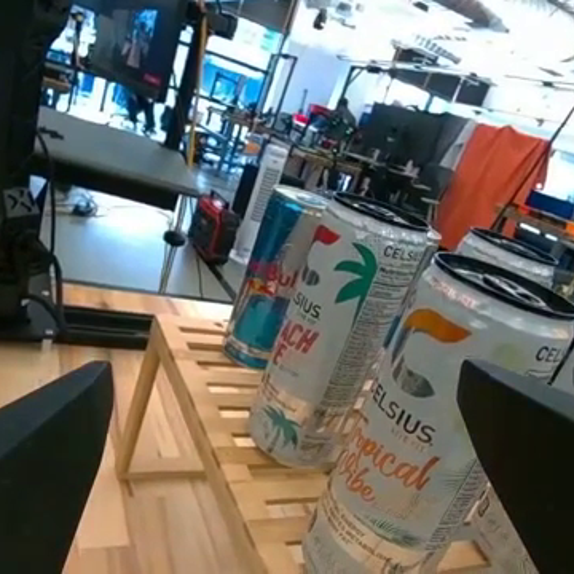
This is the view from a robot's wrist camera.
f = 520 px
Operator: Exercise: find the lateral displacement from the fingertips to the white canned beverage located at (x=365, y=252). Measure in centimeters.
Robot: right: 5.0 centimeters
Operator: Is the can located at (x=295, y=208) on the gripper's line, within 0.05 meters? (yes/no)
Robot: yes
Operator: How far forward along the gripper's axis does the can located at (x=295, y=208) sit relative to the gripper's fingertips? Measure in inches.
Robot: 10.3 inches
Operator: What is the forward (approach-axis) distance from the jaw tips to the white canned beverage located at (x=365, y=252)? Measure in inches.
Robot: 6.0 inches
